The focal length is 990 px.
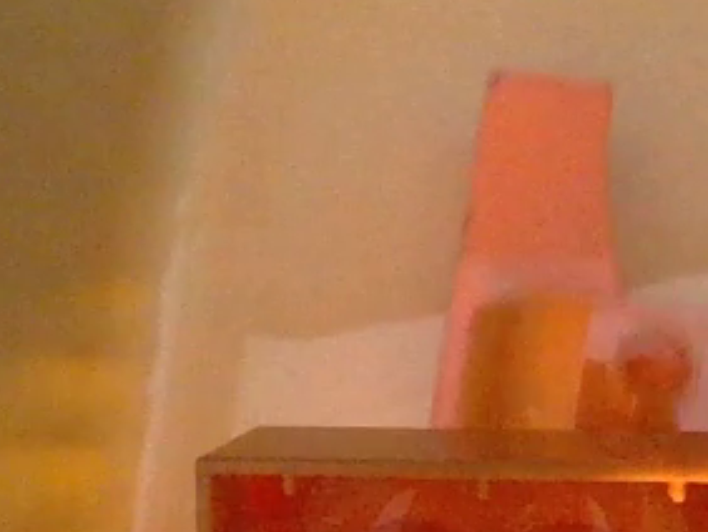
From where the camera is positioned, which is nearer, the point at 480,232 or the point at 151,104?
the point at 480,232

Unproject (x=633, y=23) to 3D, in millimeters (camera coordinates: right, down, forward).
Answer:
(52, -45, 181)

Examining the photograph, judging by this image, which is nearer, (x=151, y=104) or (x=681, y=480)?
(x=681, y=480)

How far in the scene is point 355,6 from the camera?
0.19 metres

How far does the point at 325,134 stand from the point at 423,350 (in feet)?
0.15

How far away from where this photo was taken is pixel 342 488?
8.8 centimetres

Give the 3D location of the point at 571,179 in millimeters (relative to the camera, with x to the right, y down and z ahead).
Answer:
(32, -13, 144)

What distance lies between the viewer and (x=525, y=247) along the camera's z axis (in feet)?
0.47

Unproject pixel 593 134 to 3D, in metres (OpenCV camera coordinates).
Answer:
(0.036, -0.020, 0.145)

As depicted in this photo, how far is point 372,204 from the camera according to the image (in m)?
0.18

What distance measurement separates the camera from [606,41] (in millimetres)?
182

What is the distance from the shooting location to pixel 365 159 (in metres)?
0.18

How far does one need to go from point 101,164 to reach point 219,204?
2.3 cm

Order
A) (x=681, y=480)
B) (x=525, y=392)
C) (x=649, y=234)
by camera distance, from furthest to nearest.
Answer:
(x=649, y=234) → (x=525, y=392) → (x=681, y=480)

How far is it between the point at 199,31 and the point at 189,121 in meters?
0.02

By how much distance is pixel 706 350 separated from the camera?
0.545 ft

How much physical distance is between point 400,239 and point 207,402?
4.6cm

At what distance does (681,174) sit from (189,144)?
91mm

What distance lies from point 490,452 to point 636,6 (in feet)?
0.41

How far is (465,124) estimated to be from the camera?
0.18 meters

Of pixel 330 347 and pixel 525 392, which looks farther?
pixel 330 347

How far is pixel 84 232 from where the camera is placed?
172 millimetres

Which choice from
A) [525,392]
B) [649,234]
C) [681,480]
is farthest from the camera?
[649,234]
